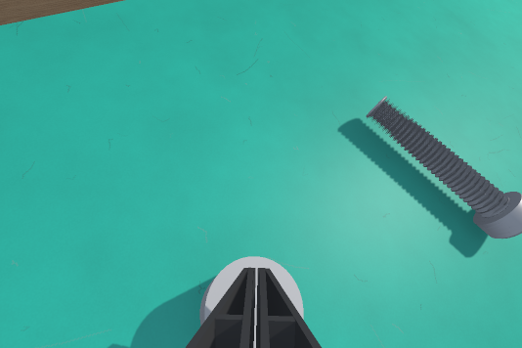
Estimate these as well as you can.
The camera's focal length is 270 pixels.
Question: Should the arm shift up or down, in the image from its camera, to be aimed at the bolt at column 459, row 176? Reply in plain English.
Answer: It has to go up to point at the bolt at column 459, row 176.

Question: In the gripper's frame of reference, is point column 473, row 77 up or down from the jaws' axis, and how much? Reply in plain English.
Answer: 11.8 cm up.

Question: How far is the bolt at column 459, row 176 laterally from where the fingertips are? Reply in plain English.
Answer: About 13.1 cm right, I think.

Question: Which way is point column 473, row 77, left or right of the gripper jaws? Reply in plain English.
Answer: right

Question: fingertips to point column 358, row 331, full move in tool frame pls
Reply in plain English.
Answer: Move the gripper 5.0 cm right, 4.3 cm down and 3.9 cm forward.

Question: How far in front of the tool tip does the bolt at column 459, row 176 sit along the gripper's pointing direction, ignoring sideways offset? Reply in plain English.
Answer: 8.8 cm along the approach axis.

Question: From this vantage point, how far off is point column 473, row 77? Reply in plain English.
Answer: I'd say 28.1 cm.

